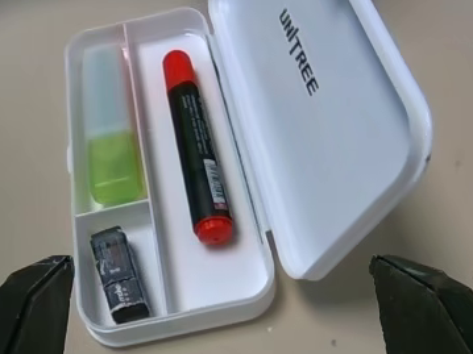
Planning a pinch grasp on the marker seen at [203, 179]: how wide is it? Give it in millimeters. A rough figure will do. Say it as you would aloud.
Seventeen millimetres.

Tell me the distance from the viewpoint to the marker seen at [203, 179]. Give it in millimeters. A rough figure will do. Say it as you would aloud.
Two hundred forty-one millimetres.

